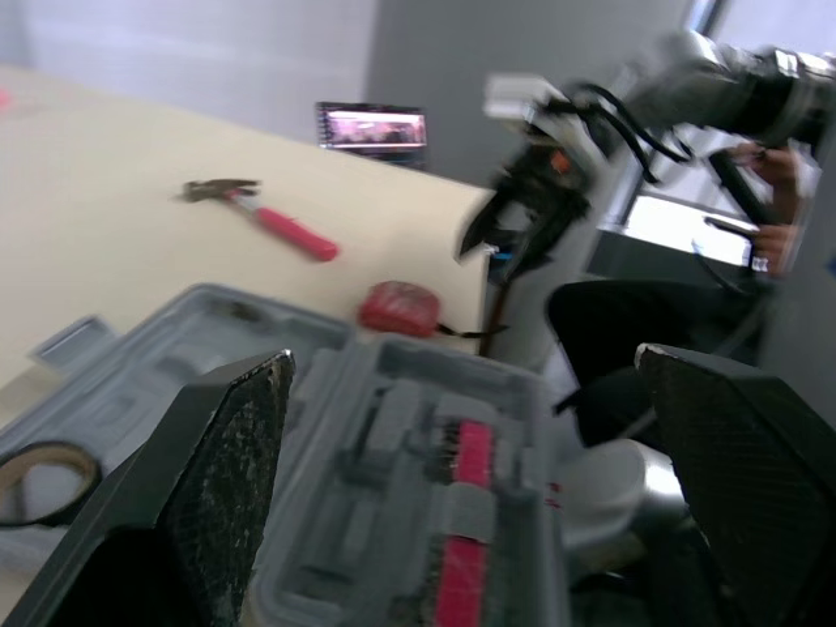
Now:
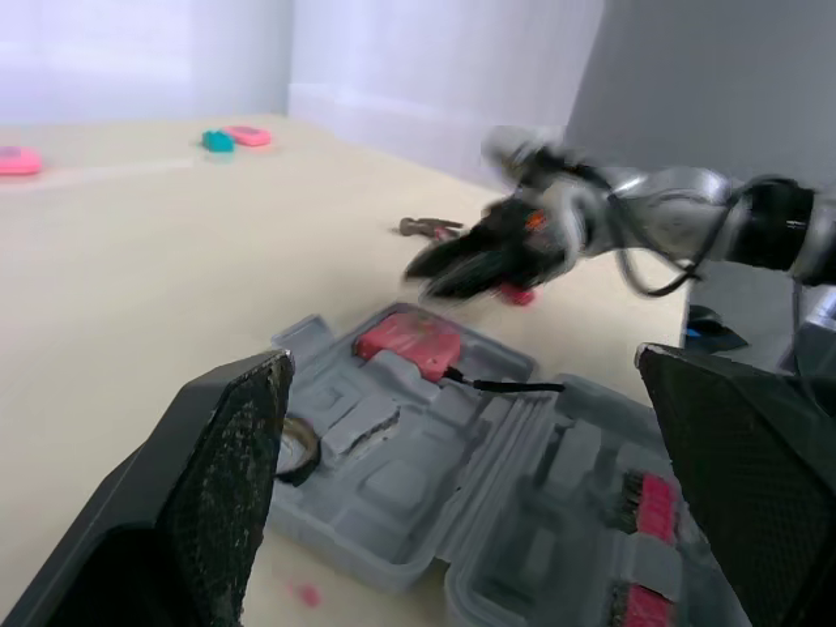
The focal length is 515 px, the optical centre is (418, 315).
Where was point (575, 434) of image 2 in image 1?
[394, 394]
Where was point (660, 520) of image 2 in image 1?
[476, 465]
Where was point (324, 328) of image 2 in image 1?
[103, 330]
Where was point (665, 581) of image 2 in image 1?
[481, 524]
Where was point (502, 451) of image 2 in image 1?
[316, 429]
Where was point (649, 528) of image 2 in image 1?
[466, 475]
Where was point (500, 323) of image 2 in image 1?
[310, 287]
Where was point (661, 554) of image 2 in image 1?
[476, 498]
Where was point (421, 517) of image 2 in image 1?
hidden
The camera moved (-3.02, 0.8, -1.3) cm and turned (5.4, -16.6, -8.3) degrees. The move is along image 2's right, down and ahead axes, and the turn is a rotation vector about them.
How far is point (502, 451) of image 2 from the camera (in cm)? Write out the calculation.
Match in image 1: (316, 429)
Lens distortion: small
Corrected for the turn = (316, 429) rotated by (-5.4, 16.6, 8.3) degrees = (447, 473)
Shift in x = 447 - 502 = -55 px
Pixels from centre = 447 - 418 = 29 px
Depth = (focal length · move right - pixels from centre · move ahead) / shift = (515 · (-3.02) - 29 · (-1.3)) / (-55) = (-1555.3 - (-37.7)) / (-55) = -1517.6 / (-55) = 27.6 cm
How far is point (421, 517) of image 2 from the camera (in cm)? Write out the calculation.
Match in image 1: hidden, so can't triangulate
Depth ≈ 22.7 cm
